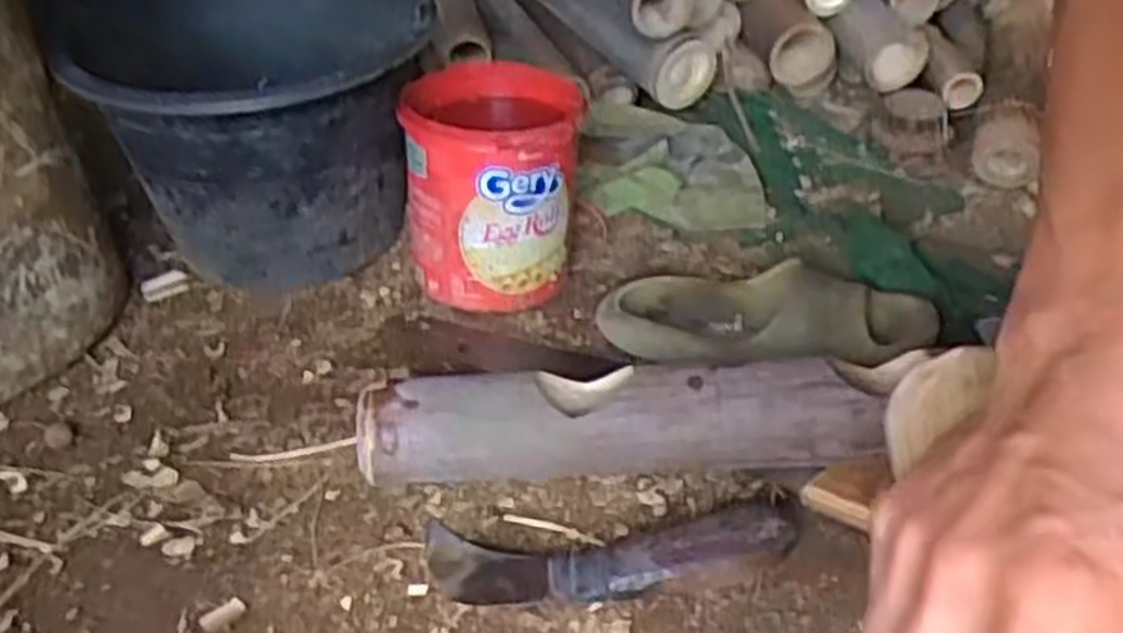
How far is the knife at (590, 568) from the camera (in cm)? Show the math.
Edges: (427, 566), (797, 540)
True size across the line of sight ≈ 22.1 cm
Apparent size = sqrt((797 - 427)^2 + (566 - 540)^2) = 371 px
Focal length ≈ 1030 px
Distance from the camera = focal length * true size / apparent size = 1030 * 22.1 / 371 = 61.4 cm
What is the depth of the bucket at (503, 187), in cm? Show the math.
Edges: (494, 60), (495, 313)
True size across the line of sight ≈ 20.5 cm
Apparent size = sqrt((495 - 494)^2 + (313 - 60)^2) = 253 px
Distance from the camera = focal length * true size / apparent size = 1030 * 20.5 / 253 = 83.5 cm
